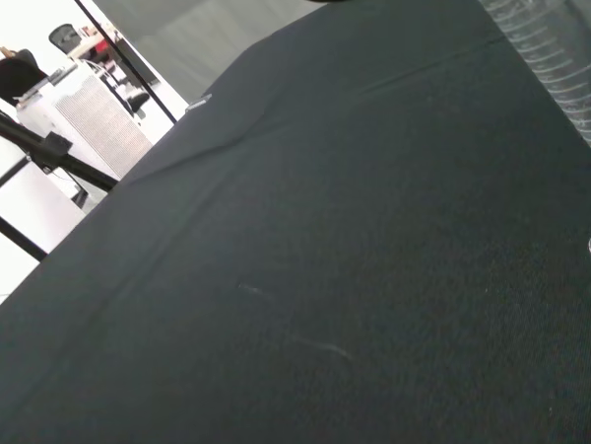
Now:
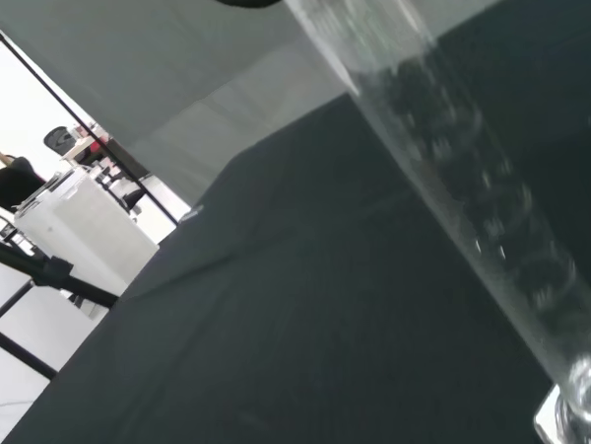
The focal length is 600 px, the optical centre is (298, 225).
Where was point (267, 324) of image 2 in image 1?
[273, 202]
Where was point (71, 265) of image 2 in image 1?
[70, 144]
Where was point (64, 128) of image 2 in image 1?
[70, 26]
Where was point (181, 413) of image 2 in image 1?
[177, 286]
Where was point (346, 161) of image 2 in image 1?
[369, 44]
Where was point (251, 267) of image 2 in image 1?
[259, 150]
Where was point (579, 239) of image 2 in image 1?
out of view
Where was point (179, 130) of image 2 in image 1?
[189, 29]
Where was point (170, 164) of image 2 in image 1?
[178, 65]
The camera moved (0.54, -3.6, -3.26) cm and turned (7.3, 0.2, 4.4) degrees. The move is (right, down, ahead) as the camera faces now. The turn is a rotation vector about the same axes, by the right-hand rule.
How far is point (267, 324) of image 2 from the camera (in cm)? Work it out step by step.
Match in image 1: (273, 202)
Lens distortion: small
With the camera's turn undone = (273, 202) rotated by (-7.3, -0.2, -4.4) degrees = (272, 281)
Disparity in y = 281 - 324 = -43 px
Pixels from centre = 281 - 225 = 56 px
Depth = (focal length * move down - pixels from centre * move ahead) / disparity = (600 * (-3.6) - 56 * (-3.26)) / (-43) = (-2160 - (-182.56)) / (-43) = -1977.44 / (-43) = 46.0 cm
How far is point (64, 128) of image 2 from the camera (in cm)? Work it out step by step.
Match in image 1: (70, 26)
Lens distortion: small
With the camera's turn undone = (70, 26) rotated by (-7.3, -0.2, -4.4) degrees = (63, 125)
Disparity in y = 125 - 128 = -3 px, too small to triangulate
Depth by eye: about 690.2 cm
